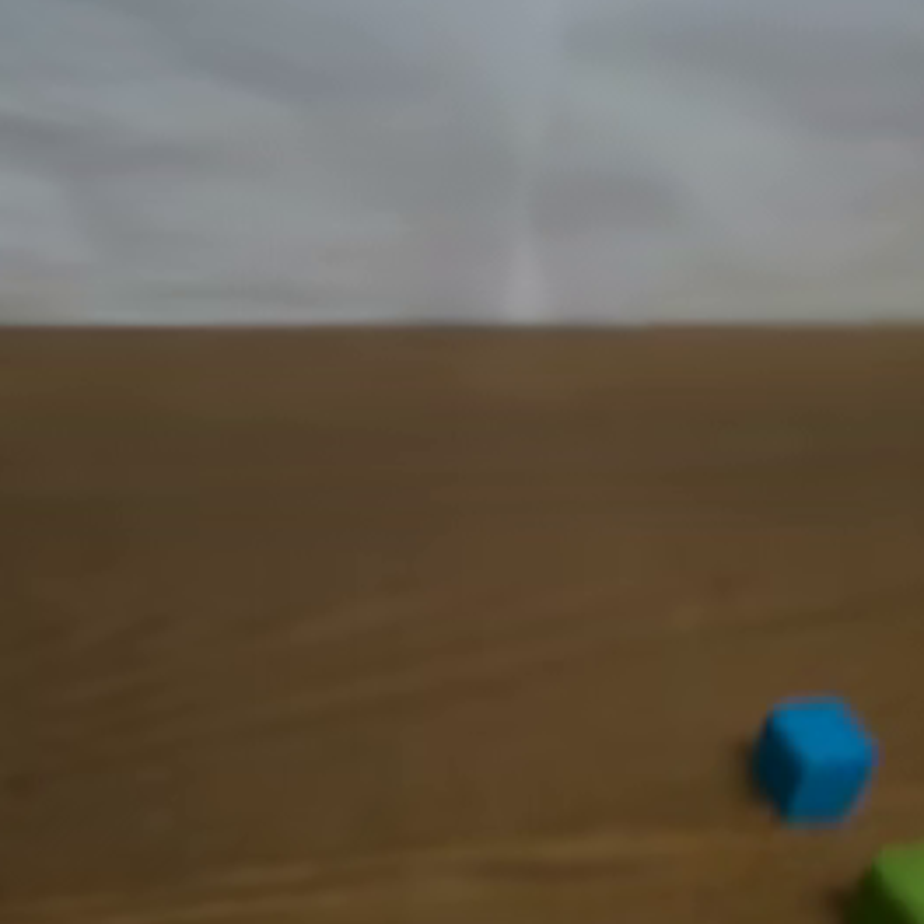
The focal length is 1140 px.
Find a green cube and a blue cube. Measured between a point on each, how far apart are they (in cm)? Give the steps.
Green cube: pixel (901, 911), depth ≈ 31.2 cm
Blue cube: pixel (810, 761), depth ≈ 35.5 cm
Difference across the image ≈ 3.4 cm
Depth difference = 35.5 - 31.2 = 4.3 cm
Total distance = sqrt(difference across the image^2 + depth difference^2) = sqrt(3.4^2 + 4.3^2) = 5.5 cm
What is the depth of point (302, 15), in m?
0.565
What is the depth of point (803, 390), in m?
0.652
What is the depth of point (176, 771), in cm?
35.7
